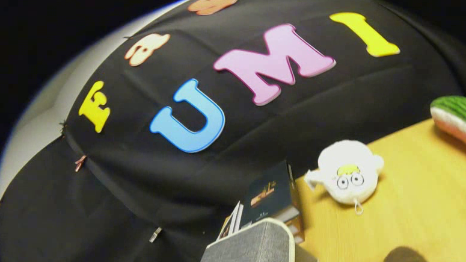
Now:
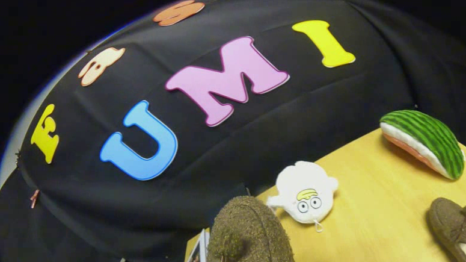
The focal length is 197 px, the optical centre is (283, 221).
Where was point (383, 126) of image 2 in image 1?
[433, 110]
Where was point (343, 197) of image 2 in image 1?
[388, 180]
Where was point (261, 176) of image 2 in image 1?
[308, 159]
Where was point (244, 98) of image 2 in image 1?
[291, 80]
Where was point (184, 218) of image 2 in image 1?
[225, 192]
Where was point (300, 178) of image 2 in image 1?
[344, 155]
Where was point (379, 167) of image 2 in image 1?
[429, 153]
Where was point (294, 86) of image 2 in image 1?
[341, 71]
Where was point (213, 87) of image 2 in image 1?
[260, 69]
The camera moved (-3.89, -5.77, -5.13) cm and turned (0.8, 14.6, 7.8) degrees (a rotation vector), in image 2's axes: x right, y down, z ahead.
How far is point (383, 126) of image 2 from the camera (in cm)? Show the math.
Match in image 1: (433, 110)
Lens distortion: too large to triangulate
Depth by eye ≈ 44.7 cm
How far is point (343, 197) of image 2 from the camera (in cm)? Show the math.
Match in image 1: (388, 180)
Lens distortion: too large to triangulate
Depth by eye ≈ 52.9 cm
